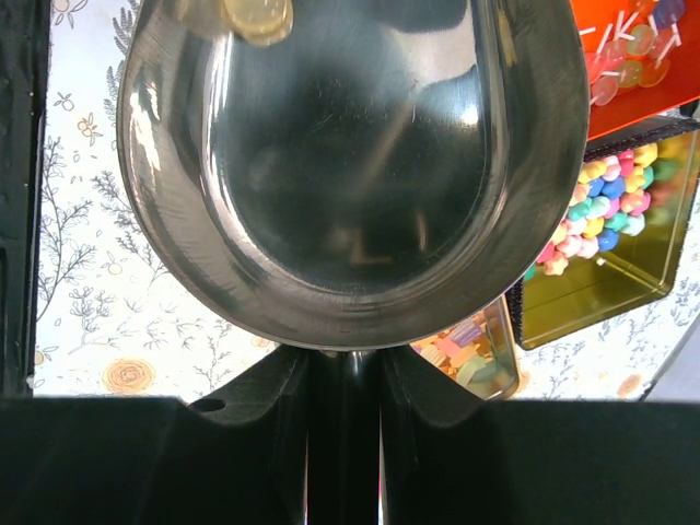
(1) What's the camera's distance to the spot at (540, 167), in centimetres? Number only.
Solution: 11.4
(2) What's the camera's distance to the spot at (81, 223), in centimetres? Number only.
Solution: 27.8
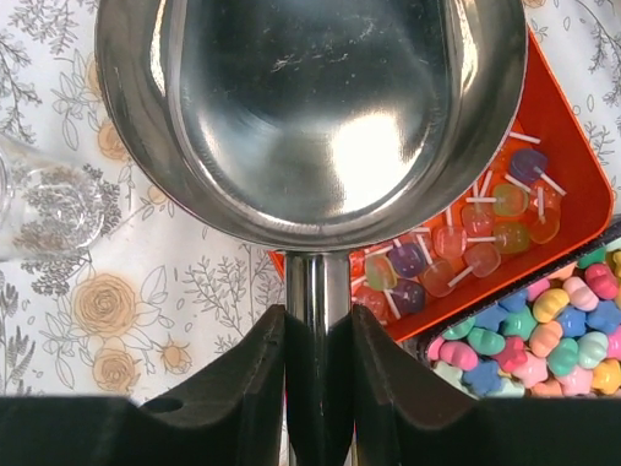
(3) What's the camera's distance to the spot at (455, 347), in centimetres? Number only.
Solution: 28.6
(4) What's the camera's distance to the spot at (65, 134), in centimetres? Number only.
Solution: 31.1
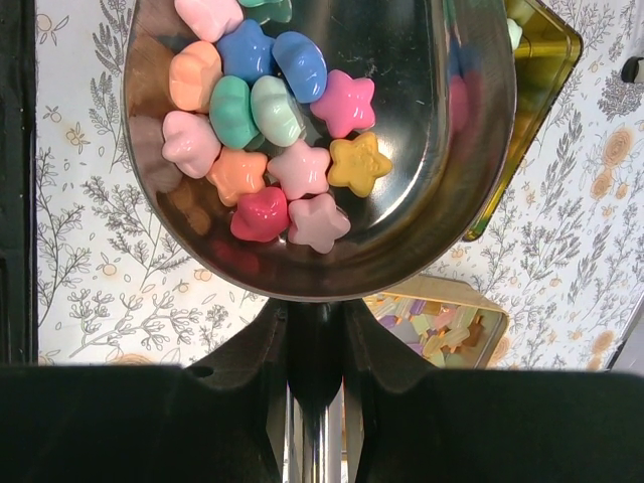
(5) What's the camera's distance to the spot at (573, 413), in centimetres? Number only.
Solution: 3.1
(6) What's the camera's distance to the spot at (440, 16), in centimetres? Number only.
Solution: 12.3
